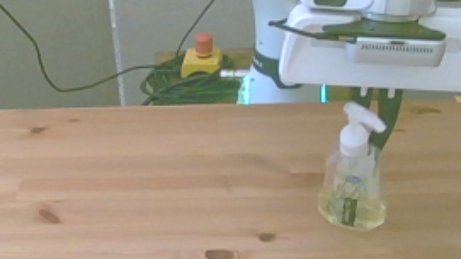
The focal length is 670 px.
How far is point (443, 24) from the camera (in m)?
0.628
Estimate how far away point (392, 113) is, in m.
0.679
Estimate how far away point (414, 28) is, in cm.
63.1
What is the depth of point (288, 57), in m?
0.657
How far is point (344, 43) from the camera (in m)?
0.649
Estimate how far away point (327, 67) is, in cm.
65.9
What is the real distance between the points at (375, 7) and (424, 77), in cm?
9.5
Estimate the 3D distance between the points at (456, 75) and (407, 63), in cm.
4.9
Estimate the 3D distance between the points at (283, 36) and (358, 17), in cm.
7.1
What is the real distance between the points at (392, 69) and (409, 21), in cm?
5.0
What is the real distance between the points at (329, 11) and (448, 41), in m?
0.120
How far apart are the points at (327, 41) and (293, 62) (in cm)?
3.8
